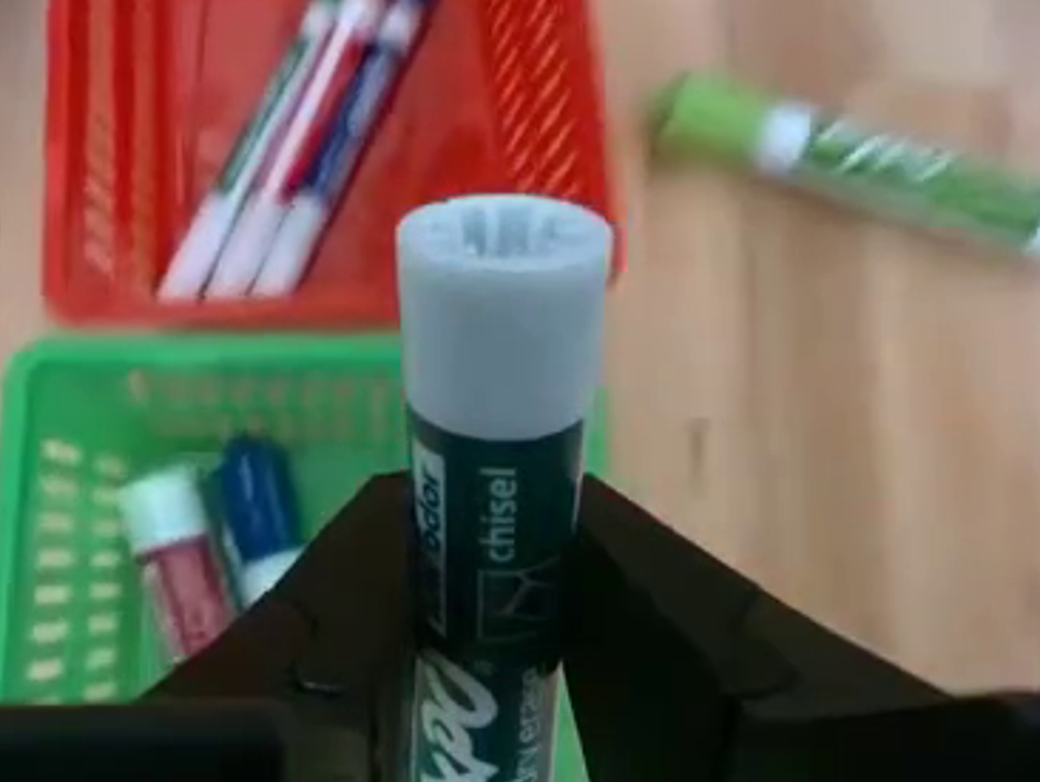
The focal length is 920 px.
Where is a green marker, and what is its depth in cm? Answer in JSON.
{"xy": [927, 186], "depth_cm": 23.8}
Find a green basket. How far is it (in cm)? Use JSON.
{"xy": [120, 405], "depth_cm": 19.6}
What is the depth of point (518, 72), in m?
0.233
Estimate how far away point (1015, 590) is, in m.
0.230
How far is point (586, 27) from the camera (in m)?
0.195
